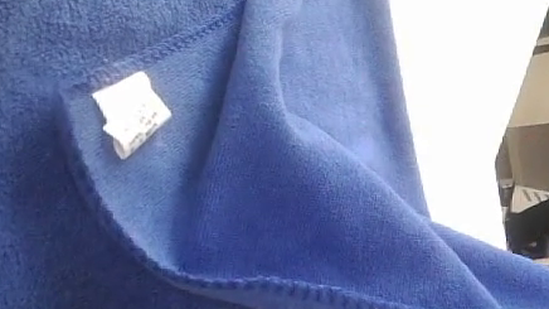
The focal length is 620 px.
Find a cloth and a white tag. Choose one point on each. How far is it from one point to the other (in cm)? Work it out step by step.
Cloth: pixel (263, 242), depth ≈ 20.5 cm
White tag: pixel (135, 111), depth ≈ 18.8 cm
Difference in the image plane ≈ 5.6 cm
Depth difference = 20.5 − 18.8 = 1.7 cm
Straight-line distance = √(difference in the image plane² + depth difference²) = √(5.6² + 1.7²) = 5.9 cm
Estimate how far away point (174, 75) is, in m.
0.21
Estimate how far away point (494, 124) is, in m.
0.72
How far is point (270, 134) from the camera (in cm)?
21.4
